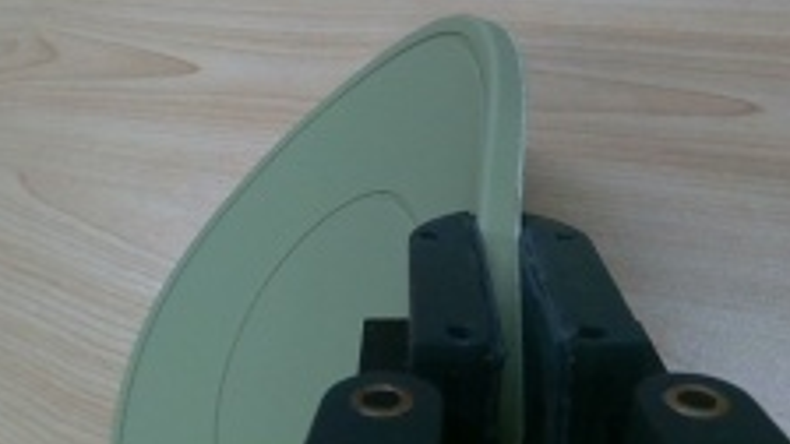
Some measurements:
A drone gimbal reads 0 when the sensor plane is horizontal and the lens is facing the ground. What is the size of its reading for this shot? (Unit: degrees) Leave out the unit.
34
